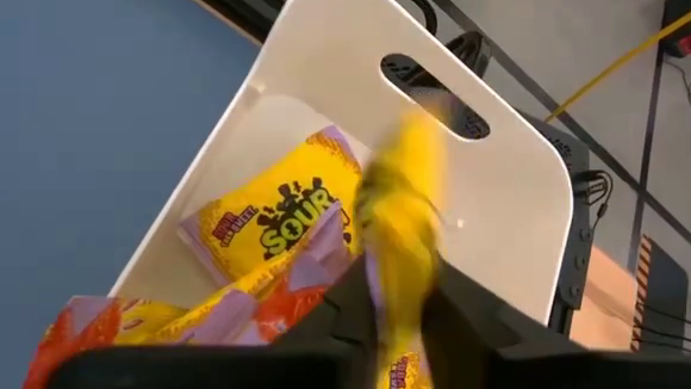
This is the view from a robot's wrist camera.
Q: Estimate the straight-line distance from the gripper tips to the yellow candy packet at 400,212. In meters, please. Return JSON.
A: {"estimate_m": 0.033}
